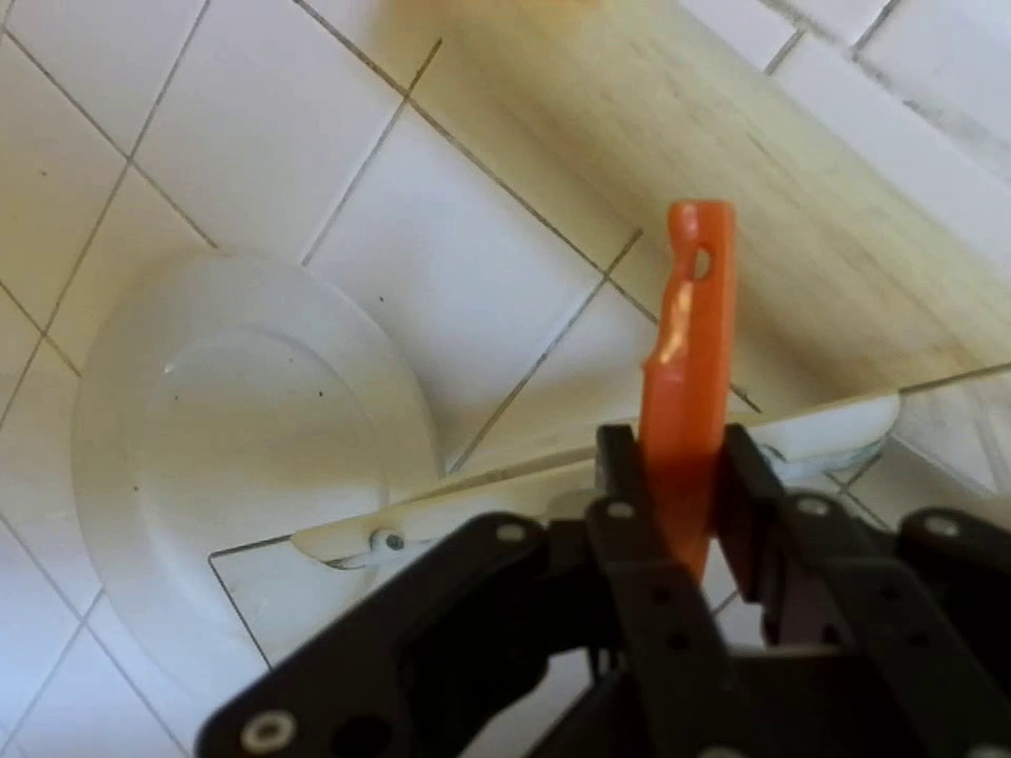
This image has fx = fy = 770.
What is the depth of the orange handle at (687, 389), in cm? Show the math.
True span ≈ 1.7 cm
Edges: (643, 385), (728, 393)
Apparent span = sqrt((728 - 643)^2 + (393 - 385)^2) = 85 px
Depth = focal length * true span / apparent span = 770 * 1.7 / 85 = 15.4 cm
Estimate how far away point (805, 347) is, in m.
0.216
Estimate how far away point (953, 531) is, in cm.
11.8
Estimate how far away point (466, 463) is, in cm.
32.1
